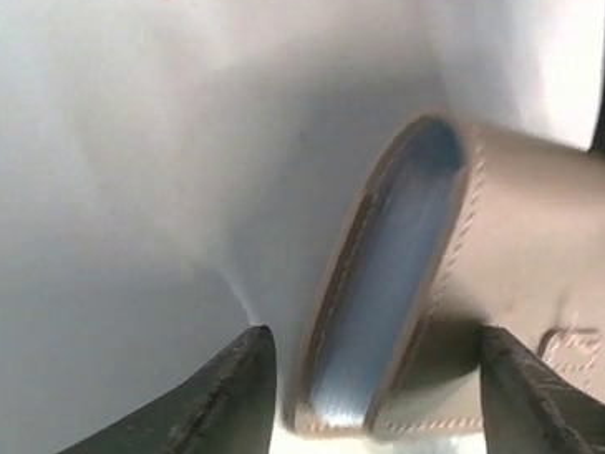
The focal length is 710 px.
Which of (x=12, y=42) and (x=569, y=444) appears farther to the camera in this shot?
(x=12, y=42)

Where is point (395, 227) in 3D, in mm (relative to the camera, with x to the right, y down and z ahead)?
(19, 0, 144)

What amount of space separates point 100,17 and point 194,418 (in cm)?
7.7

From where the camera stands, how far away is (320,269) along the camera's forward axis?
163 mm

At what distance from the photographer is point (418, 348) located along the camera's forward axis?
0.440 feet

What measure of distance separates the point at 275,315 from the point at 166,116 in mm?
48

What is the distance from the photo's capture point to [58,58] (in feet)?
0.43

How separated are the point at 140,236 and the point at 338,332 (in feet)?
0.15

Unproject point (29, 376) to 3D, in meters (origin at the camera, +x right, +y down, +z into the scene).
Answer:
(-0.047, 0.026, 0.127)

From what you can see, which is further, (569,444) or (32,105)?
(32,105)

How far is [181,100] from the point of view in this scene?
5.64 inches

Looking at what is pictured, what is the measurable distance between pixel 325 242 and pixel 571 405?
8.0 centimetres

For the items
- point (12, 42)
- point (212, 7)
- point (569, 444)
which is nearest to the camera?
point (569, 444)

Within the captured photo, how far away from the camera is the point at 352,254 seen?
0.15 m

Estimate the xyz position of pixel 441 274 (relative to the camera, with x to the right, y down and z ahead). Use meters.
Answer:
(0.026, 0.009, 0.130)

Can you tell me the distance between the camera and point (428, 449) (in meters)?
0.18

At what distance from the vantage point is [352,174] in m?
0.17

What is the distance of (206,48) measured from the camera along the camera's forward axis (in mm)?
146

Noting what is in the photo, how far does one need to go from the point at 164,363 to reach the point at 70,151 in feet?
0.14

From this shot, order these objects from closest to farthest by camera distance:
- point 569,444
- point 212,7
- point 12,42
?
point 569,444 → point 12,42 → point 212,7

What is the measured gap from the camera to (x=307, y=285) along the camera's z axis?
16.1 cm
